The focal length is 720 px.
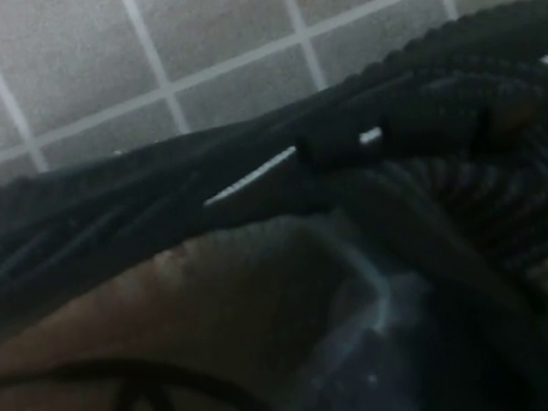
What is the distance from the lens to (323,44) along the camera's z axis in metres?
0.193

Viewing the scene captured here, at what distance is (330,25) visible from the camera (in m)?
0.192

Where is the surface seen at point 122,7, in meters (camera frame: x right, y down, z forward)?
(-0.039, -0.052, 0.187)

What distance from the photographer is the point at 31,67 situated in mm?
187

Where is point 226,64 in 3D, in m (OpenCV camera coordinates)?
(-0.013, -0.038, 0.191)

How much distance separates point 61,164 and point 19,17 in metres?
0.039

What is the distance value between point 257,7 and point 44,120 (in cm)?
6.3

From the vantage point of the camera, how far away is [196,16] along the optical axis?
0.189 m

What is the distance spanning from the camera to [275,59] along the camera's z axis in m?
0.192

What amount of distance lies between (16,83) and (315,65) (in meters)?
0.079

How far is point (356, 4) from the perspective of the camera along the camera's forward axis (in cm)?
19.2

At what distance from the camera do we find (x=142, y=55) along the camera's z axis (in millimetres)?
189

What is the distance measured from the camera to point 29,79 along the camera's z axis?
0.188 metres
